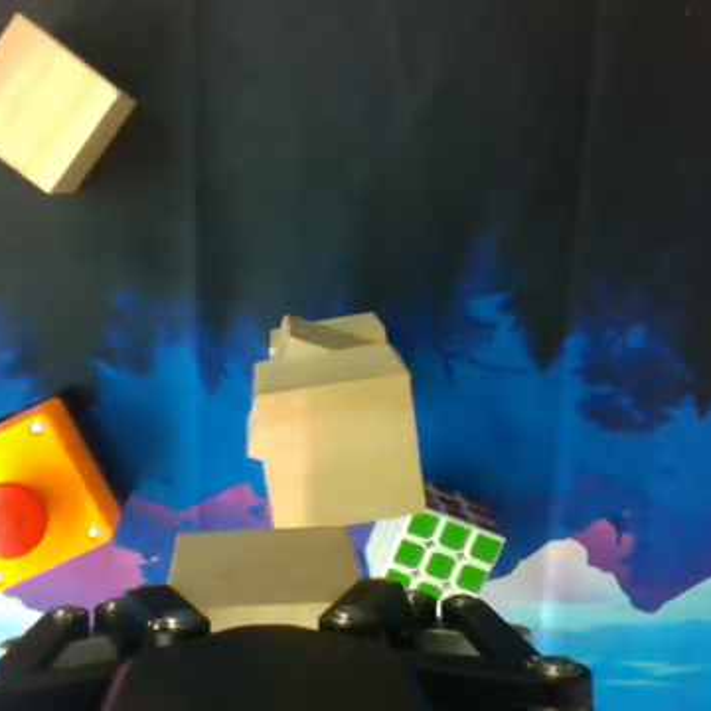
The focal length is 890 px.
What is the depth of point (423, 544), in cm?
48.4
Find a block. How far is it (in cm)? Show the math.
Pixel: (40, 109)
Edges: (2, 161), (78, 60)
Apparent size = sqrt((78 - 2)**2 + (161 - 60)**2) = 126 px
Physical size ~ 6.2 cm
Distance = focal length * physical size / apparent size = 890 * 6.2 / 126 = 43.8 cm
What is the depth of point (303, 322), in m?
0.448
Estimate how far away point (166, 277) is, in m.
0.509
